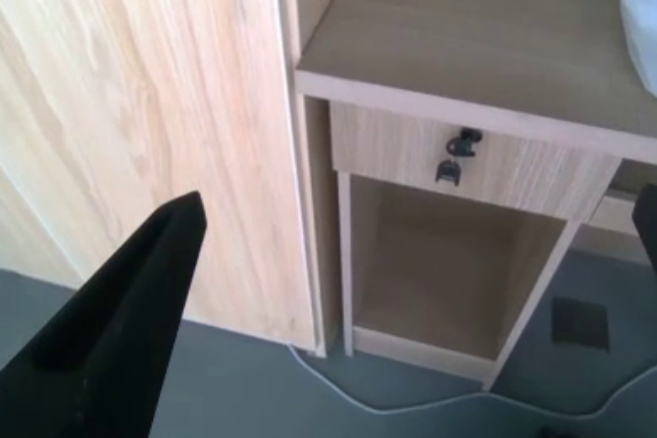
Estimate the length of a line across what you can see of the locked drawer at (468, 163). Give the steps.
Actual size ≈ 29.2 cm
Endpoints: (332, 137), (604, 190)
Apparent size = √((604 − 332)² + (190 − 137)²) = 277 px
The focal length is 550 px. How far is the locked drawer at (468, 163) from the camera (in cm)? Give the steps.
Depth = focal length × actual size / apparent size = 550 × 29.2 / 277 = 58.0 cm
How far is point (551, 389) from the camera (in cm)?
107.6
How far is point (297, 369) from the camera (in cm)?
109.9
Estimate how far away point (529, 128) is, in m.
0.514
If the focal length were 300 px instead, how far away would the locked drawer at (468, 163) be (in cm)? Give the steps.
Depth = focal length × actual size / apparent size = 300 × 29.2 / 277 = 31.6 cm
